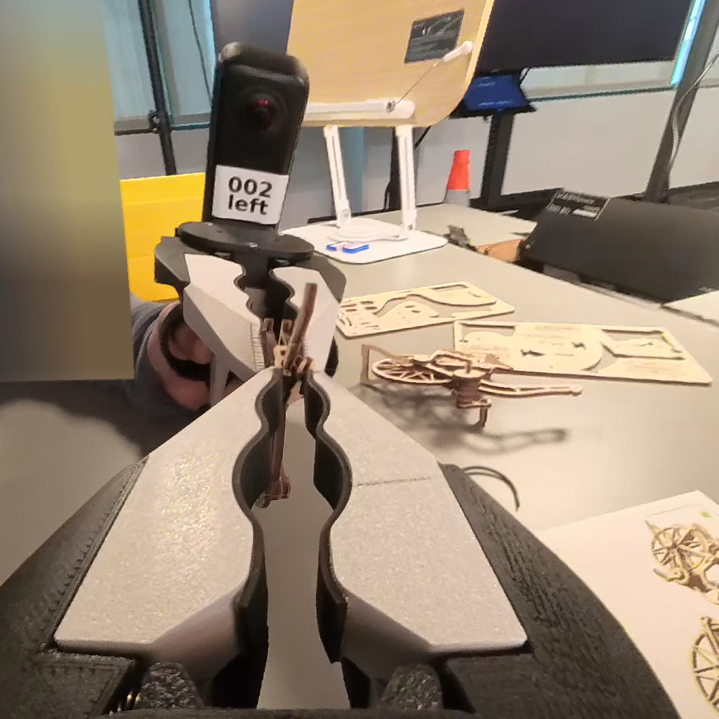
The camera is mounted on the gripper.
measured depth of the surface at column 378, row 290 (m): 0.54
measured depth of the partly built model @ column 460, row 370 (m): 0.31
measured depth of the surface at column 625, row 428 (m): 0.31
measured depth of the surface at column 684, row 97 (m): 0.71
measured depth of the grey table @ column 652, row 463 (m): 0.28
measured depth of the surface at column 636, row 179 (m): 4.31
